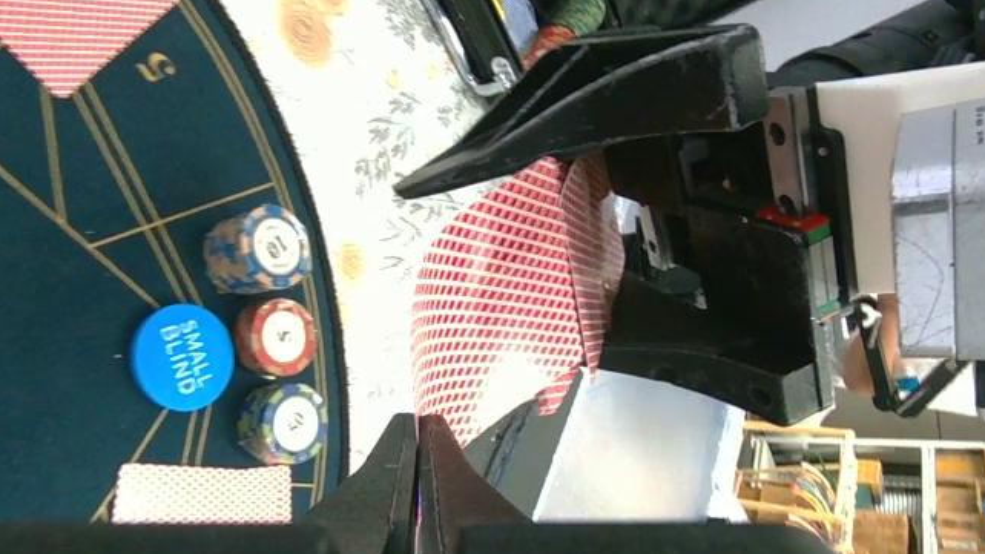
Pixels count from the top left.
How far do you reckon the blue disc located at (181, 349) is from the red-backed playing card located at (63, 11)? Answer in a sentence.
My estimate is 6.0 inches.
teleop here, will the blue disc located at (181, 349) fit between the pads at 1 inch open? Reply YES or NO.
NO.
